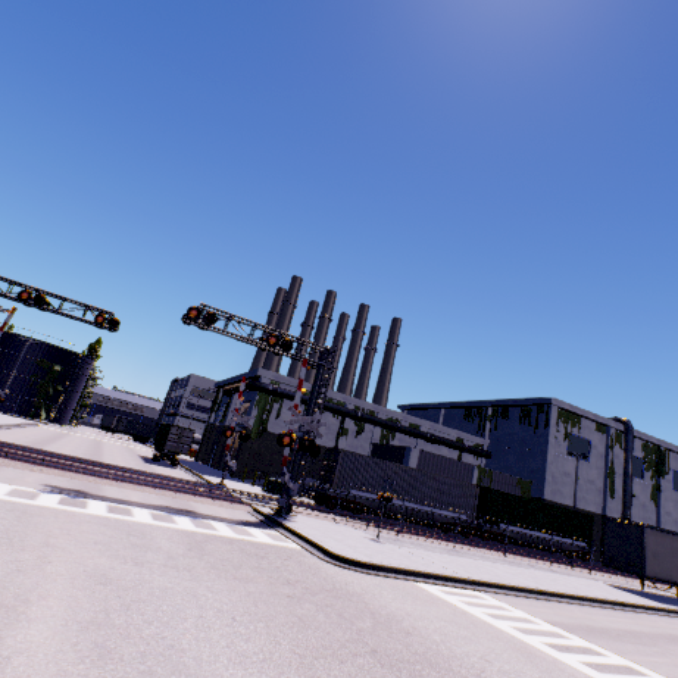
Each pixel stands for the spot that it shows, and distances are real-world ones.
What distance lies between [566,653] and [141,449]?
6571cm

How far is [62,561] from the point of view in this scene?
9.52m

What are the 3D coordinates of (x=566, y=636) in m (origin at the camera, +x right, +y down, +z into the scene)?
(6.29, 8.15, 13.09)

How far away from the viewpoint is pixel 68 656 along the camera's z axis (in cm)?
593

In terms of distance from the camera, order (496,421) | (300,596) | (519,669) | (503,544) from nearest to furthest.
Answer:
(519,669) < (300,596) < (503,544) < (496,421)

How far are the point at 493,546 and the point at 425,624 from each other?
2647 centimetres

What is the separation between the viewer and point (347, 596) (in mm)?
11876

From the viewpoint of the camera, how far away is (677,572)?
27466 millimetres

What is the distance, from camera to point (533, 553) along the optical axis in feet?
117

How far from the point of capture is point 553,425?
51806 mm

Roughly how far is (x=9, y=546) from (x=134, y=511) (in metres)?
7.47

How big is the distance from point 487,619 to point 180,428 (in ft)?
122

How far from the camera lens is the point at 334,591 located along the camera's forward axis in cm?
1201

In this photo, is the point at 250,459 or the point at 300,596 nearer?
the point at 300,596

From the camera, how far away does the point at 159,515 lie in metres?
17.2

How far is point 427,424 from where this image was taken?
56.0 m

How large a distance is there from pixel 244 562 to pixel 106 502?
717cm

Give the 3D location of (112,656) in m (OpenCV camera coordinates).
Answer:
(-2.76, 3.91, 6.17)

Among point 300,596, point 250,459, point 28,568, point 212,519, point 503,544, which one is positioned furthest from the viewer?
point 250,459

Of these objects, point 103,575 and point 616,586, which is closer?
point 103,575

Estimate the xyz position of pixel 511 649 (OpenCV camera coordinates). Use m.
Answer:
(3.80, 6.80, 10.53)

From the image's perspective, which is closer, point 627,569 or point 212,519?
point 212,519

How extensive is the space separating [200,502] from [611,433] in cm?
5107
